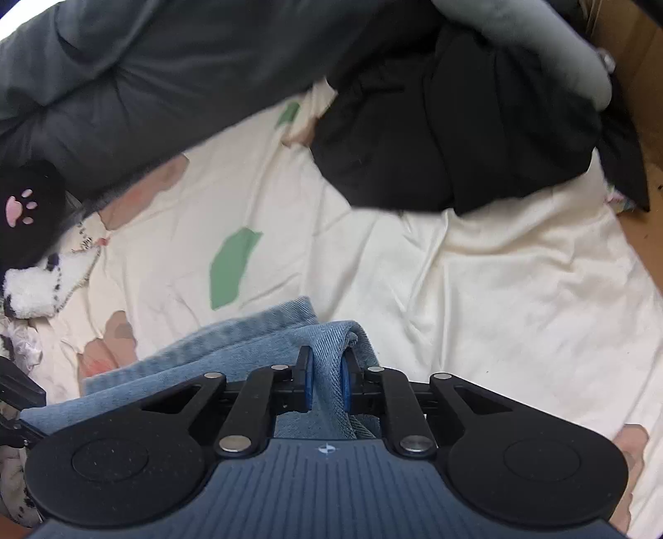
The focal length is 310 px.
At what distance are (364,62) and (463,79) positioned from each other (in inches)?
4.78

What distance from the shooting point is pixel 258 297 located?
10.02 inches

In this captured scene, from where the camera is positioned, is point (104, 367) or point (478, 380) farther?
point (104, 367)

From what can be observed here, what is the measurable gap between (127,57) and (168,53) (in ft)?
0.241

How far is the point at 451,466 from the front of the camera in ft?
0.173

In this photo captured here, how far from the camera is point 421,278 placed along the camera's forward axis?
232 millimetres

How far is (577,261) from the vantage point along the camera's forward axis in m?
0.207

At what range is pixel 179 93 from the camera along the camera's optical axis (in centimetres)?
34.0

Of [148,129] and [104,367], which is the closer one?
[104,367]

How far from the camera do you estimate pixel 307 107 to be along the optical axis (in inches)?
13.85

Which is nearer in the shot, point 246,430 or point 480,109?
point 246,430

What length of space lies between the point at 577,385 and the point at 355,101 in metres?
0.331

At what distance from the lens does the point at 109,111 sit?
336mm

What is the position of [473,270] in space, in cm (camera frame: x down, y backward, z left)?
(-0.9, -23.1, -11.3)

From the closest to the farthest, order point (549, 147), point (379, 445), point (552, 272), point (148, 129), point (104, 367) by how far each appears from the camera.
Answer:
point (379, 445) < point (549, 147) < point (552, 272) < point (104, 367) < point (148, 129)

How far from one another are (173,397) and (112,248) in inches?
16.39

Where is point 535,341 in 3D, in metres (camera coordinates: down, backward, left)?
(0.046, -0.200, -0.158)

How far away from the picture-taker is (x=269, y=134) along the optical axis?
35.3 centimetres

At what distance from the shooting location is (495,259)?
0.753 ft

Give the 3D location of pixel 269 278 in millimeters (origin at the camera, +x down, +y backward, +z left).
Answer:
(-2, -258, 52)

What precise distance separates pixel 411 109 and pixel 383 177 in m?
0.070

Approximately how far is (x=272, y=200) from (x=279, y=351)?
0.183 metres

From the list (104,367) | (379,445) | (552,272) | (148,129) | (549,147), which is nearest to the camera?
(379,445)
